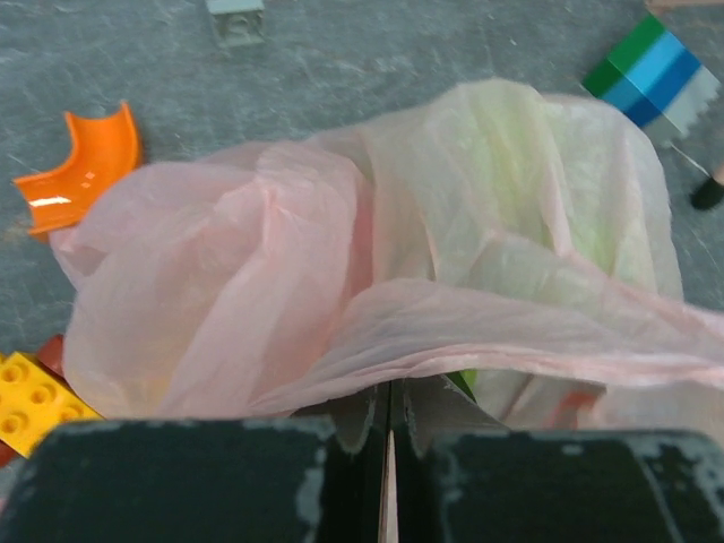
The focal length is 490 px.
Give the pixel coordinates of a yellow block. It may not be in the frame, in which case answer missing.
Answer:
column 14, row 390
